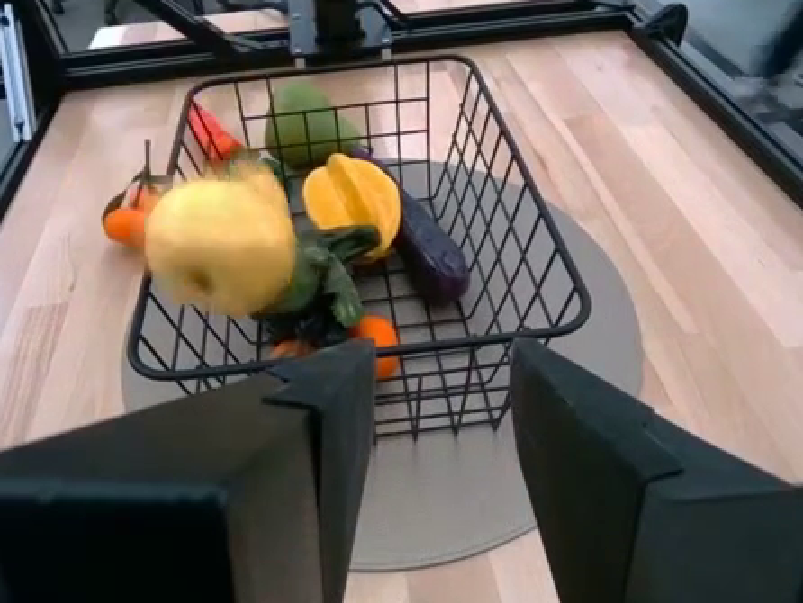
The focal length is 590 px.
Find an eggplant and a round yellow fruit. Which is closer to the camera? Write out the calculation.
Eggplant: pixel (433, 256), depth ≈ 40.4 cm
Round yellow fruit: pixel (220, 229), depth ≈ 26.3 cm
Depths: 26.3 < 40.4
Closer to the camera: round yellow fruit
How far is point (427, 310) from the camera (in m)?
0.42
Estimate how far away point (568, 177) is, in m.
0.54
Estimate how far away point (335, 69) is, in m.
0.69
